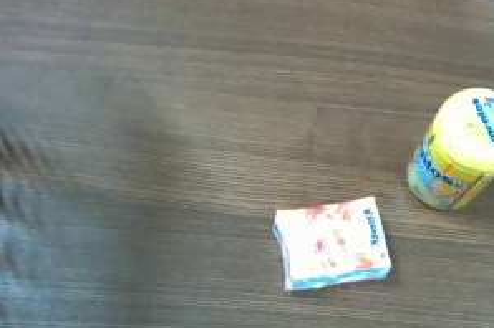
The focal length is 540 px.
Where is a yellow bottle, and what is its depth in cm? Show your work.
Location: (469, 148)
Endpoints: (434, 119), (493, 178)
Size in pixels = √((493 - 434)² + (178 - 119)²) = 83 px
Real size ≈ 5.3 cm
Distance from the camera = focal length · real size / size in pixels = 540 · 5.3 / 83 = 34.5 cm
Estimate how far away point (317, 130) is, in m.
0.427
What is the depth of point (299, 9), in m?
0.469
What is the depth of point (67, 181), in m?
0.386
